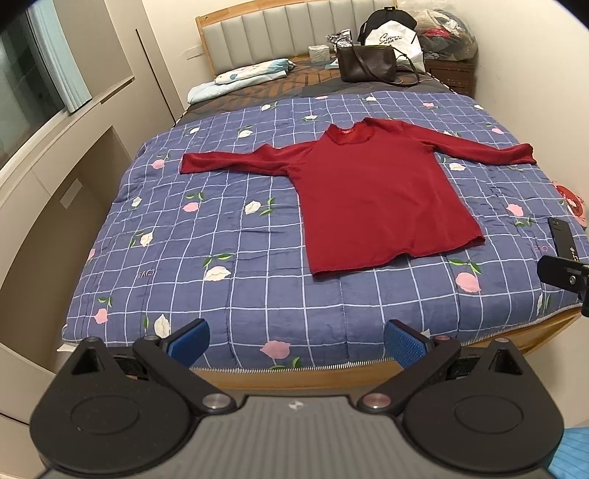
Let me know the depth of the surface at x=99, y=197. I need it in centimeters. 172.5 centimeters
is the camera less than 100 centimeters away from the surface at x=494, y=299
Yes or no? yes
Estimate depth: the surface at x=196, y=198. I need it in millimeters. 764 millimeters
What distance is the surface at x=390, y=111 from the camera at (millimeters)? 874 millimeters
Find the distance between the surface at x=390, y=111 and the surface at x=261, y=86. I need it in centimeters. 90.9 centimeters
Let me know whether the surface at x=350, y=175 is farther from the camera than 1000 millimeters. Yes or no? no
